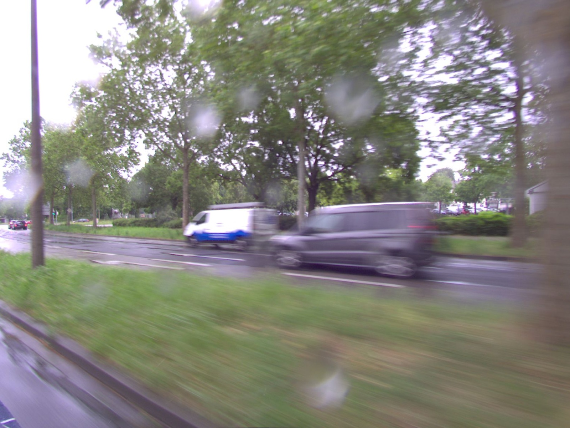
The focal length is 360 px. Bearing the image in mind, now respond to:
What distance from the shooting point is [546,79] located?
317cm

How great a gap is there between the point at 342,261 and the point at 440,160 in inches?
586

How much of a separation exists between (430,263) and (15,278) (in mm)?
9223

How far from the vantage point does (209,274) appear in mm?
17322

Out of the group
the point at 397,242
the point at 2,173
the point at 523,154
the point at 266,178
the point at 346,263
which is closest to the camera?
the point at 397,242

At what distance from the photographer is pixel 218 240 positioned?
55.9 feet

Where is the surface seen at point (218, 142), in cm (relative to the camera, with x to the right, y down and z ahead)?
(-443, -458, 2322)

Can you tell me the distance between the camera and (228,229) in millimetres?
16658

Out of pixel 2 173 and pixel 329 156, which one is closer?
pixel 329 156

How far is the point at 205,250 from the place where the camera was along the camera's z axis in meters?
17.4

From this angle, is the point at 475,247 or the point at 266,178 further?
the point at 266,178

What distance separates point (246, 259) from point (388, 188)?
44.8 feet

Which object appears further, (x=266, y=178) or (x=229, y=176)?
(x=229, y=176)

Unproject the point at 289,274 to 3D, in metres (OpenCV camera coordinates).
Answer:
(0.19, 2.65, 16.13)

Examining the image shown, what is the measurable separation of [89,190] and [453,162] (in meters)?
41.9

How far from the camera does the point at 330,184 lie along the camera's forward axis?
33730mm

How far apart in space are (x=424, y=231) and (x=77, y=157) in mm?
38757

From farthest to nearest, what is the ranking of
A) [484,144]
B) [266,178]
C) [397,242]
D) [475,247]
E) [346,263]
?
[266,178] > [484,144] > [346,263] > [397,242] > [475,247]

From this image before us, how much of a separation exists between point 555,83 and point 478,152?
1777 centimetres

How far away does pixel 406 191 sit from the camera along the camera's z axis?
85.2ft

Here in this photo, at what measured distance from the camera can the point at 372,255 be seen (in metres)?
8.85

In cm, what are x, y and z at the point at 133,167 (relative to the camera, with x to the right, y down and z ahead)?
(-1977, -595, 4508)

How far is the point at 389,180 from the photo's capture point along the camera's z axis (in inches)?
967
